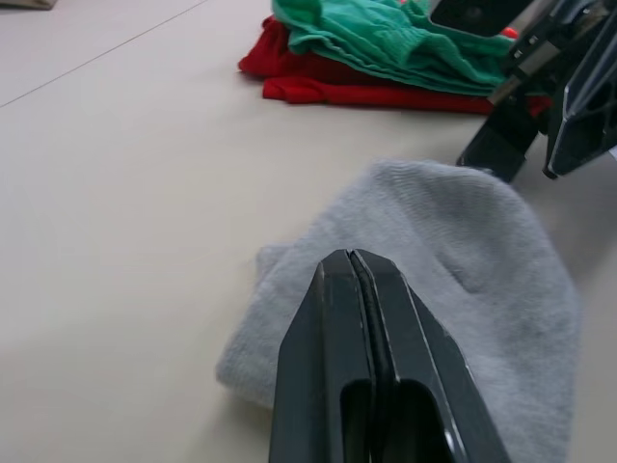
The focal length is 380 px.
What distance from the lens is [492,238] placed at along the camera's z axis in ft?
0.415

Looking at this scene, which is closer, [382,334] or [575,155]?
[382,334]

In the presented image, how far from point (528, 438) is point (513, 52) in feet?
0.595

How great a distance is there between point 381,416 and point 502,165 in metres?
0.187

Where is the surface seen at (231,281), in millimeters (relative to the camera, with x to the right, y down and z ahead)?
(-28, 18, 138)

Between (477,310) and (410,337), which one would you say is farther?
(477,310)

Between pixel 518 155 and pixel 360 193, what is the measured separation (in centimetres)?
13.5

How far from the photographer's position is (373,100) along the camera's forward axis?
26.6cm

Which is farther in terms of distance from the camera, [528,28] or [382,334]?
[528,28]

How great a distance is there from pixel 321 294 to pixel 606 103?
13.2 cm

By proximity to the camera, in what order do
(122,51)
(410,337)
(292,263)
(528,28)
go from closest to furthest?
(410,337)
(292,263)
(528,28)
(122,51)

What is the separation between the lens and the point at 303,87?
0.270 meters

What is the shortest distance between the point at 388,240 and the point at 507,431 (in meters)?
0.060

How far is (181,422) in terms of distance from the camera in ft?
0.327

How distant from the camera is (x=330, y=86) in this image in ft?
0.874

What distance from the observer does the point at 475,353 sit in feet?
0.356

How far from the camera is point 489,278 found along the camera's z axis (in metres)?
0.124

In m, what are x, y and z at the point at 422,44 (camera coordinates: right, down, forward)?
(0.079, -0.127, 0.259)

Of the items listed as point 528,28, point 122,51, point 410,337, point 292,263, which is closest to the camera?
point 410,337

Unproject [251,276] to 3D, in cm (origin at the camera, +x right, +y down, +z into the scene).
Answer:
(-2.1, 1.7, 14.0)

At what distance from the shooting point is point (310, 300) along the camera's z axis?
7.4 centimetres

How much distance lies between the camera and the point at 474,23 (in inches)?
7.37

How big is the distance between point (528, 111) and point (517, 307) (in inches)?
5.35
